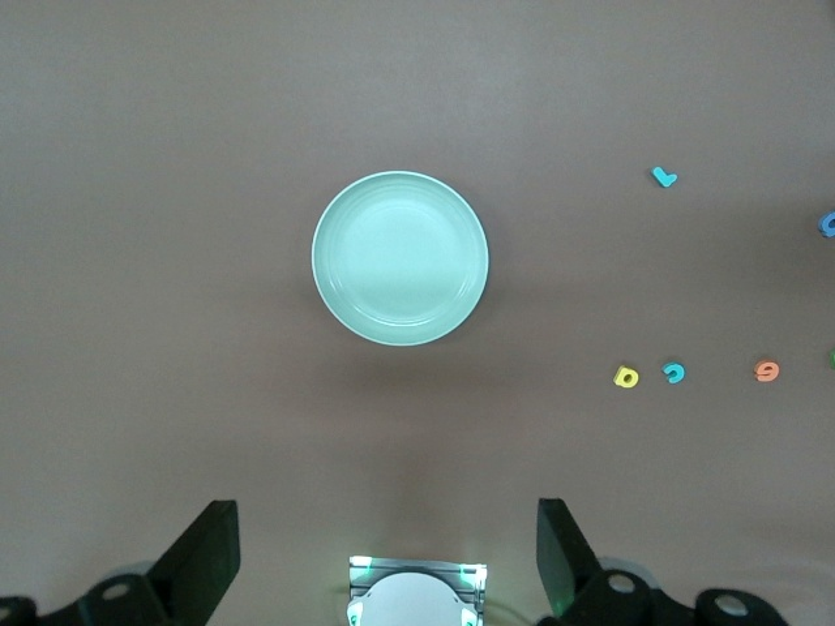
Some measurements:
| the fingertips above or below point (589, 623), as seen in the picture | above |
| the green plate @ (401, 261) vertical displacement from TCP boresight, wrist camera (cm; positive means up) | +9.1 |
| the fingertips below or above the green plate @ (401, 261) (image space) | below |
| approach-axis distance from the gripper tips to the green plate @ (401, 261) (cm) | 43.3 |
